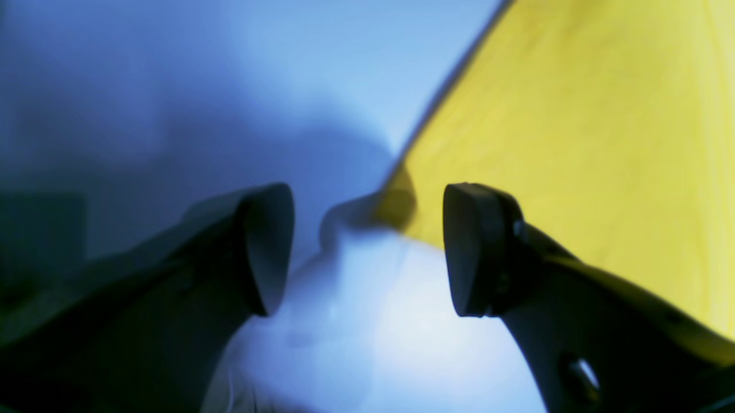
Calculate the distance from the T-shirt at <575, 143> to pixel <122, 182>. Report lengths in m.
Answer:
0.186 m
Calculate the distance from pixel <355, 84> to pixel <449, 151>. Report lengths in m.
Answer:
0.047 m
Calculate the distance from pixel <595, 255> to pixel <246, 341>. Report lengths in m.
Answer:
0.168 m
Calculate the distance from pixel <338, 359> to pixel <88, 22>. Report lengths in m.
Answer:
0.133 m
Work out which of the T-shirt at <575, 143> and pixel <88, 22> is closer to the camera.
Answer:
pixel <88, 22>
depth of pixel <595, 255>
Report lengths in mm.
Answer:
159 mm
